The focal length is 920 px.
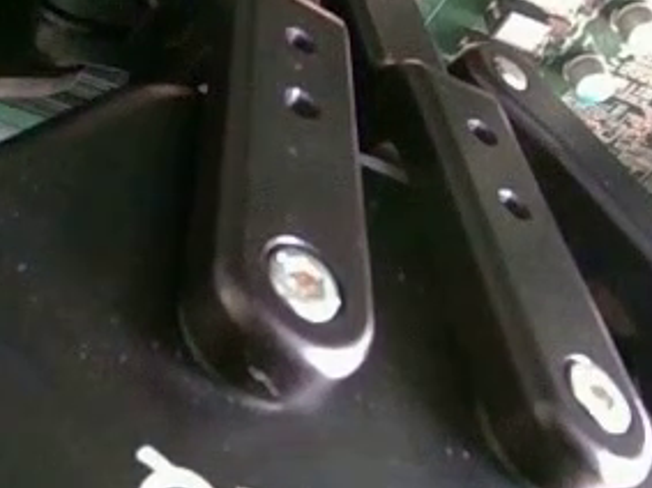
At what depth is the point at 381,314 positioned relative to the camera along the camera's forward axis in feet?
0.25

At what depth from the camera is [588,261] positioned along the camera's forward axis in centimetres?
10.4

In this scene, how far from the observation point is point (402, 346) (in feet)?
0.24

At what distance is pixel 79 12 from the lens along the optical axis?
0.10 m

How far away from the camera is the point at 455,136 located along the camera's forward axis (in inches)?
3.61

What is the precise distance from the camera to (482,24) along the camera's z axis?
199 mm

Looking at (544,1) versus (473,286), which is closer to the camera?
(473,286)

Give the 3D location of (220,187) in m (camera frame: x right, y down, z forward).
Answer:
(-0.008, -0.004, 0.070)

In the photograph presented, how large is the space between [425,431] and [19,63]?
0.209ft

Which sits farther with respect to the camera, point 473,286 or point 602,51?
point 602,51

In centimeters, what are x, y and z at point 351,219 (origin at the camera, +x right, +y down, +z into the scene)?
(0.2, -0.2, 7.4)

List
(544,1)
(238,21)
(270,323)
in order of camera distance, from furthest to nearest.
(544,1), (238,21), (270,323)

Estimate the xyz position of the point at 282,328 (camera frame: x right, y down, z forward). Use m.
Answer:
(-0.003, 0.006, 0.062)

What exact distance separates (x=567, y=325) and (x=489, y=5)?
0.13 m

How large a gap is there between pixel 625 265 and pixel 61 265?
0.06m

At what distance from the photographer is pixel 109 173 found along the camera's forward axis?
72 mm

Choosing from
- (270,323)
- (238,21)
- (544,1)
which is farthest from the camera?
(544,1)

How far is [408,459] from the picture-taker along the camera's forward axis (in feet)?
0.22

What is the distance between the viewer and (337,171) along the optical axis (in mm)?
78

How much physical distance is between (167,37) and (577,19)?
12.1 cm

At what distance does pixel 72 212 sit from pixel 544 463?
0.04 m

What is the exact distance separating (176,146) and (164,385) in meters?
0.03

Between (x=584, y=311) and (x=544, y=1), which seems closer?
(x=584, y=311)
